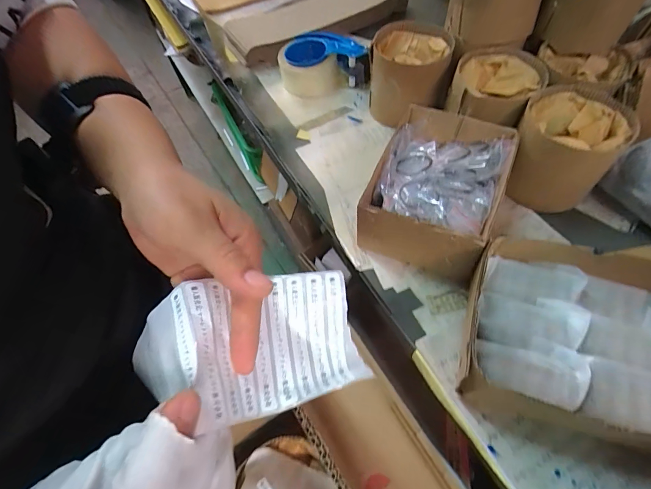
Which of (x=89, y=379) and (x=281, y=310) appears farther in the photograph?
(x=89, y=379)

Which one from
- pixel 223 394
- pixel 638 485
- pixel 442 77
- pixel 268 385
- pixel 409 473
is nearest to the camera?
pixel 223 394

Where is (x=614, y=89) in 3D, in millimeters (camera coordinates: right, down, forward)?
(383, -205, 454)

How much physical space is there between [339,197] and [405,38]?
0.958 feet

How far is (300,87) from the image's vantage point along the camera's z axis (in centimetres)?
62.8

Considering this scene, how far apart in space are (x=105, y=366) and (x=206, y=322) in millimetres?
123

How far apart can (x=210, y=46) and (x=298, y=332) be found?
718mm

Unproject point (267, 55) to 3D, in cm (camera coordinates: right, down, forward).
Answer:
(-11.2, -36.8, 66.8)

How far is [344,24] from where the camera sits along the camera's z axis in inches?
28.07

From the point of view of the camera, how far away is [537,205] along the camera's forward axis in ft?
1.535

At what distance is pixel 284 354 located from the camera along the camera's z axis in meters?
0.223

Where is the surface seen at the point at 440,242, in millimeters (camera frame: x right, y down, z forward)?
(128, -2, 384)

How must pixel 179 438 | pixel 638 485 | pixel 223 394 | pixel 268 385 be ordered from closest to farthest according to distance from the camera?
pixel 179 438, pixel 223 394, pixel 268 385, pixel 638 485

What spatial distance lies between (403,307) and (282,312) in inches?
8.93

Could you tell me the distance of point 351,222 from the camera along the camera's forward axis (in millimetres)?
482

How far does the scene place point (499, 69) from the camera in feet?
1.616

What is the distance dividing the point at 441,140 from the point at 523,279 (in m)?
0.215

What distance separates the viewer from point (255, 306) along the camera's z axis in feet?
0.650

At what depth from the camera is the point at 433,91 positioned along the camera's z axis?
53.1cm

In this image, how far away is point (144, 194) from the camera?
0.665ft

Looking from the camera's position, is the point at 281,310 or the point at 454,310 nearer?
the point at 281,310

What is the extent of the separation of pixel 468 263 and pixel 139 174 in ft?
1.085

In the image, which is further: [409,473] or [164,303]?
[409,473]
